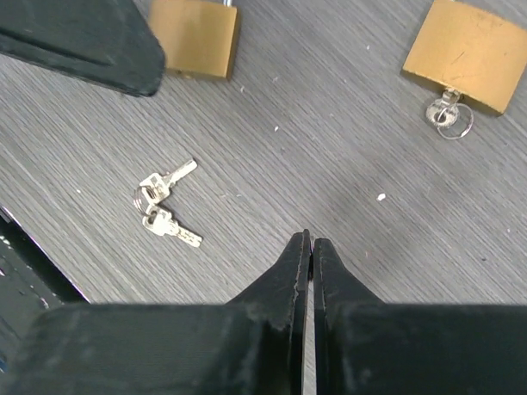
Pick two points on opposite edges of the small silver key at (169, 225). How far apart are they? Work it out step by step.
Actual size ≈ 4.0 cm
Opposite edges: (146, 215), (201, 240)
Apparent size = √((201 - 146)² + (240 - 215)²) = 60 px
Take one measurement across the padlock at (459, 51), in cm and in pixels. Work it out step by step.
Actual size ≈ 6.5 cm
Opposite edges: (419, 31), (518, 80)
Apparent size = √((518 - 419)² + (80 - 31)²) = 110 px
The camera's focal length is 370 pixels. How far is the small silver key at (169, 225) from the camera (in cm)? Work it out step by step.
Distance from the camera = focal length · actual size / apparent size = 370 · 4.0 / 60 = 24.7 cm
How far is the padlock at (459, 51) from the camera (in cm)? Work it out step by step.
Distance from the camera = focal length · actual size / apparent size = 370 · 6.5 / 110 = 21.9 cm
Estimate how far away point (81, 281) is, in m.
0.249
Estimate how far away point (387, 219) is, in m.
0.237
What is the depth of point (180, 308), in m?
0.035
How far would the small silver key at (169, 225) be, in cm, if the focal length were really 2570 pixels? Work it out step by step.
Distance from the camera = focal length · actual size / apparent size = 2570 · 4.0 / 60 = 171.3 cm
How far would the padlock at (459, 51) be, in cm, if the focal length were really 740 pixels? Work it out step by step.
Distance from the camera = focal length · actual size / apparent size = 740 · 6.5 / 110 = 43.7 cm
